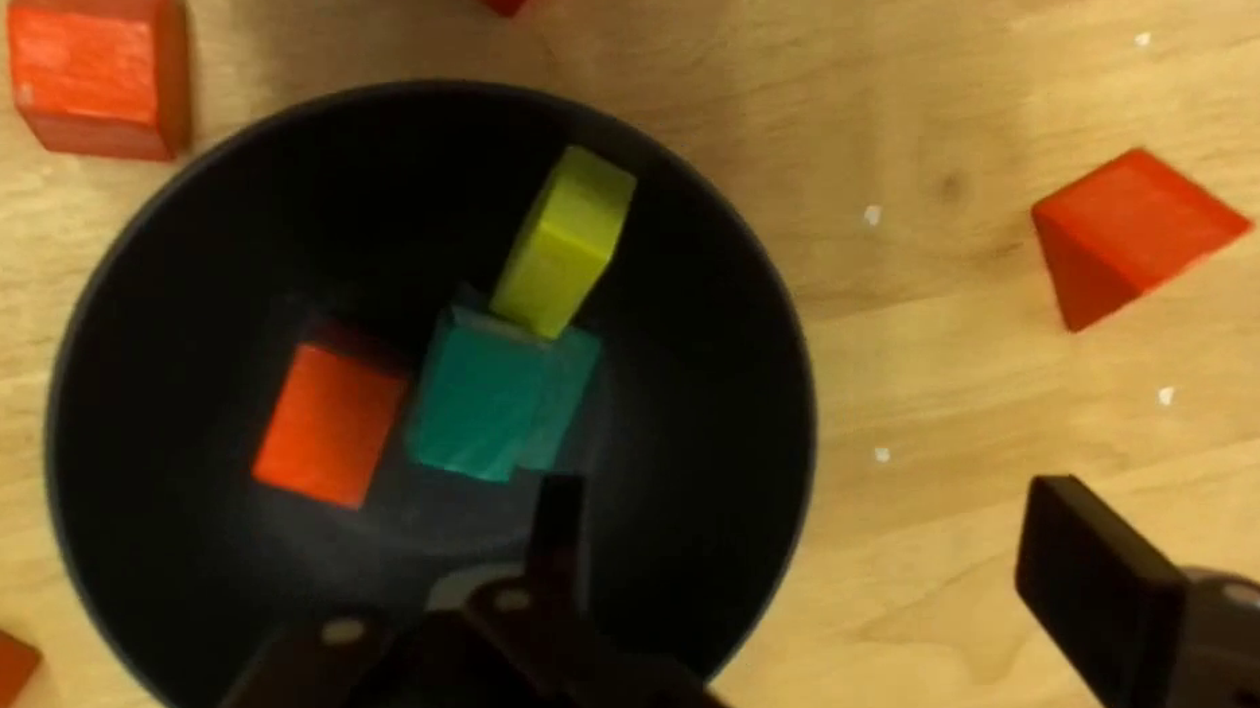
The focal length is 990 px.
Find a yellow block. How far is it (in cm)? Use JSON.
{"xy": [570, 237], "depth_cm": 21.6}
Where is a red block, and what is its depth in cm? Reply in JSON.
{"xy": [329, 423], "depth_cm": 23.7}
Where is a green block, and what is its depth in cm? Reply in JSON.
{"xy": [485, 392], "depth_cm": 22.0}
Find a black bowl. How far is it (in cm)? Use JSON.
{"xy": [706, 544], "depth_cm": 27.2}
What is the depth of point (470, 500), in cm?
29.1
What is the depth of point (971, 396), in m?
0.32
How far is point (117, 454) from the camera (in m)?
0.22
